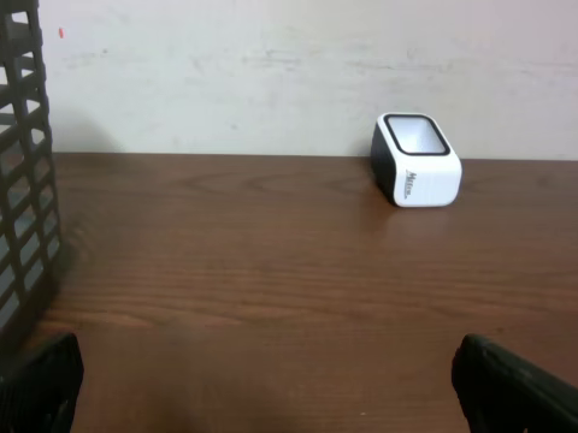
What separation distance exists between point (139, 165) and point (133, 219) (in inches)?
5.83

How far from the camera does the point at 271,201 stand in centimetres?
49.9

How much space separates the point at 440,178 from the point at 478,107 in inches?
8.52

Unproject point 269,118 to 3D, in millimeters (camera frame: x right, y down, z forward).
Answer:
(-31, -149, 593)

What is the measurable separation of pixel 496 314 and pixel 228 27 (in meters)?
0.462

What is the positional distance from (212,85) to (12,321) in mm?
407

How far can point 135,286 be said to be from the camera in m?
0.349

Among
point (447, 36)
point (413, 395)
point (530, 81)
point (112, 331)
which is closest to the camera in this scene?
point (413, 395)

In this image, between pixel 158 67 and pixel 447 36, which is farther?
pixel 447 36

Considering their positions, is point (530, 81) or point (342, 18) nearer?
point (342, 18)

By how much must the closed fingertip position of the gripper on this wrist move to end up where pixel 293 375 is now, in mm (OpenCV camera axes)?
(9, 83, 191)

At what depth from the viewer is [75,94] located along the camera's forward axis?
0.535 m

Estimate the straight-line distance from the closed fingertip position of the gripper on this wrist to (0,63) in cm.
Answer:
22.1

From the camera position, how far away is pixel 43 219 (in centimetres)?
28.1

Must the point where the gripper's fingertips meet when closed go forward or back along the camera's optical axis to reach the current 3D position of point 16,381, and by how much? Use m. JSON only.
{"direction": "back", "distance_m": 0.022}

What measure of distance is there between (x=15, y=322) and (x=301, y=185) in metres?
0.370

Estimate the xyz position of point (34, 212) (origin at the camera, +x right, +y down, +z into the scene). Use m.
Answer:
(-0.179, -0.003, 0.263)

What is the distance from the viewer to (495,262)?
1.399 feet

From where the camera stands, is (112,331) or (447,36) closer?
(112,331)

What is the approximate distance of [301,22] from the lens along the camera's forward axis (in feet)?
1.737

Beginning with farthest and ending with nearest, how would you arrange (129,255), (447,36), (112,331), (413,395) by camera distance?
(447,36)
(129,255)
(112,331)
(413,395)

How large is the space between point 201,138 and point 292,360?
0.400 metres

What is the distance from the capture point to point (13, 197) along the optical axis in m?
0.234

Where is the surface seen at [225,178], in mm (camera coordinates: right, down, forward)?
(-89, -53, 542)

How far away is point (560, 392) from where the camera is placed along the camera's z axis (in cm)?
6.7

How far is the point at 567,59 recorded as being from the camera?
0.612 metres

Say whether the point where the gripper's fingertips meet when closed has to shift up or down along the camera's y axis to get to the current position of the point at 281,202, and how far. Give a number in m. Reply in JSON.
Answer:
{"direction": "up", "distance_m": 0.052}
